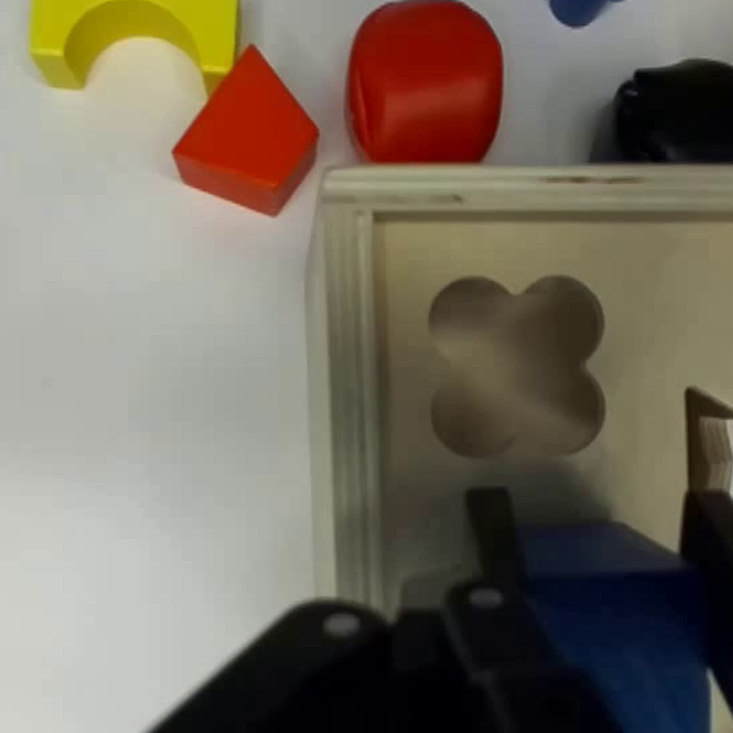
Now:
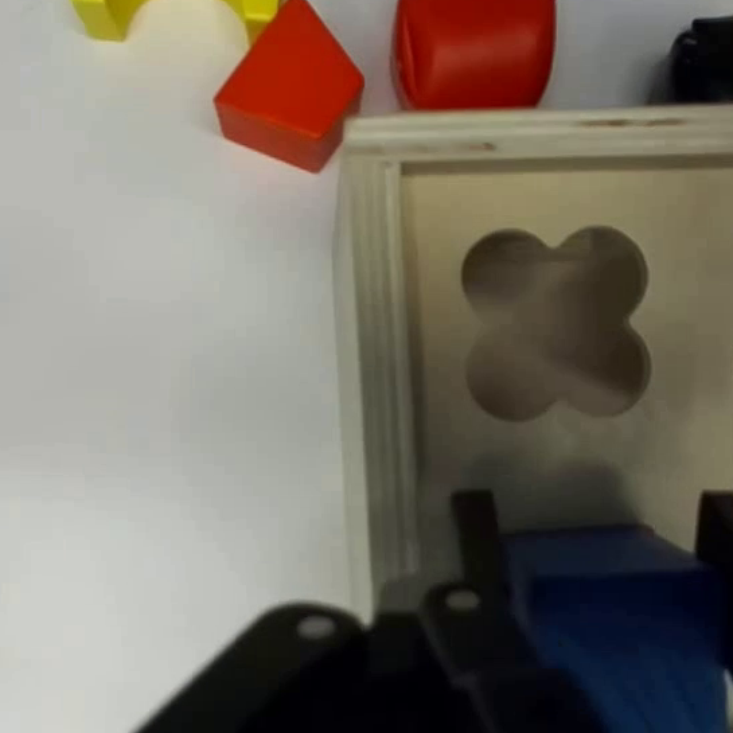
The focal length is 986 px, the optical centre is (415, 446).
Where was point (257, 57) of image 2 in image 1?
[215, 108]
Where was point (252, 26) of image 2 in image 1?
[209, 78]
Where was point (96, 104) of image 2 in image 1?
[55, 152]
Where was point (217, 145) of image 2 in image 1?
[176, 190]
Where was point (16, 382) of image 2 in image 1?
out of view
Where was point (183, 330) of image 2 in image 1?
[145, 372]
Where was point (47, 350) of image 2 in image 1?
[11, 394]
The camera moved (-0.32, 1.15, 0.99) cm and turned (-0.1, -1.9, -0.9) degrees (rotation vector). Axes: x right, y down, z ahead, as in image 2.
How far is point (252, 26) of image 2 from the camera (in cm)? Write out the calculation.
Same point in image 1: (209, 78)
Lens distortion: small
Corrected for the turn = (209, 78) rotated by (0.1, 1.9, 0.9) degrees = (249, 75)
Disparity in y = 75 - 26 = 49 px
Pixels from centre = 75 - 446 = -371 px
Depth = (focal length * move down - pixels from centre * move ahead) / disparity = (986 * 1.15 - (-371) * 0.99) / 49 = (1133.9 - (-367.29)) / 49 = 1501.19 / 49 = 30.6 cm
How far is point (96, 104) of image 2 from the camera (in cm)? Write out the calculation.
Same point in image 1: (55, 152)
Lens distortion: small
Corrected for the turn = (55, 152) rotated by (0.1, 1.9, 0.9) degrees = (96, 148)
Disparity in y = 148 - 104 = 44 px
Pixels from centre = 148 - 446 = -298 px
Depth = (focal length * move down - pixels from centre * move ahead) / disparity = (986 * 1.15 - (-298) * 0.99) / 44 = (1133.9 - (-295.02)) / 44 = 1428.92 / 44 = 32.5 cm
